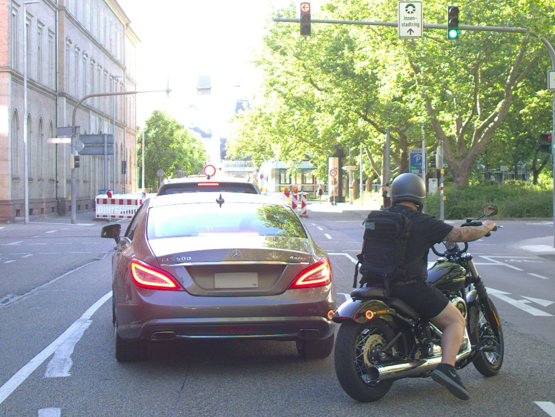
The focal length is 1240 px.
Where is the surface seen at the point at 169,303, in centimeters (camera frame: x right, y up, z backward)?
(-83, -73, -958)

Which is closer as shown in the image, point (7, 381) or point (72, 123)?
point (7, 381)

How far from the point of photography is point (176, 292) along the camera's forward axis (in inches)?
380

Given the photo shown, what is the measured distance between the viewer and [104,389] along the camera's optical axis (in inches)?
363

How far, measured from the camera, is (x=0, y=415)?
826 cm

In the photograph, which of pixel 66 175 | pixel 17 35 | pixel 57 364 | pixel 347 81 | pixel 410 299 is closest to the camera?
pixel 410 299

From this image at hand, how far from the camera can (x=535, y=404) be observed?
888cm

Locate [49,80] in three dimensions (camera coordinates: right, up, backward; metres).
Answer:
(-10.18, 5.66, -55.19)

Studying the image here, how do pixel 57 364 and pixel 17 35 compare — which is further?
pixel 17 35

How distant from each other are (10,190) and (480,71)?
22.4 meters

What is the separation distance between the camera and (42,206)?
174 feet

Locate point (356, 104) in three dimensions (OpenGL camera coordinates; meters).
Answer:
(4.55, 5.92, -71.60)

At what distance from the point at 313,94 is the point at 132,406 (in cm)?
6916

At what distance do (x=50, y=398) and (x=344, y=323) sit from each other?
7.27ft

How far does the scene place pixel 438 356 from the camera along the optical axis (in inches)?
353

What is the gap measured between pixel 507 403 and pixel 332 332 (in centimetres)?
136

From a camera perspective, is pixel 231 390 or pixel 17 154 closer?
pixel 231 390

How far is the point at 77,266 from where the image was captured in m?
23.6

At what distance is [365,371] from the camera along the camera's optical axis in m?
8.49

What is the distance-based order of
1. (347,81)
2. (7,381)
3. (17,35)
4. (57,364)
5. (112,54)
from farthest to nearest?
(112,54)
(347,81)
(17,35)
(57,364)
(7,381)

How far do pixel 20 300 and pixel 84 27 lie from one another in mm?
49095

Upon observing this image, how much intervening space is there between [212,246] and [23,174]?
1570 inches

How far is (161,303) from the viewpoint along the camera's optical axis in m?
9.59
